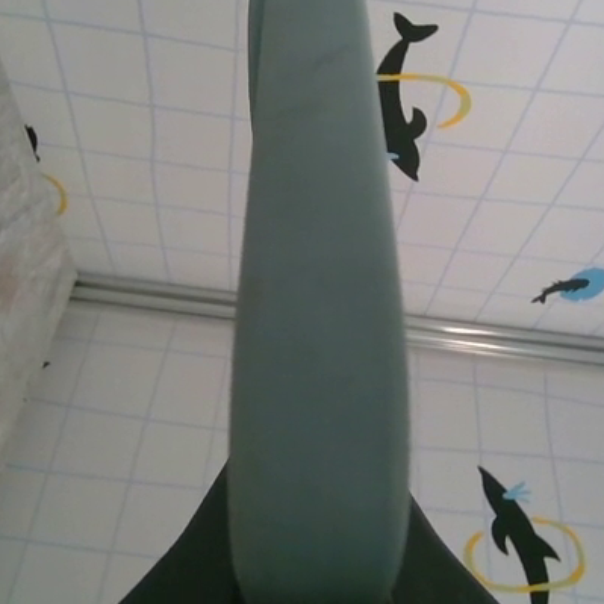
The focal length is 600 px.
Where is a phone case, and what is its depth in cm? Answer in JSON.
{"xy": [315, 273], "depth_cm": 5.0}
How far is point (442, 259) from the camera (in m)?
0.685
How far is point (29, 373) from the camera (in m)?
0.623
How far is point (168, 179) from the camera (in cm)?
61.8
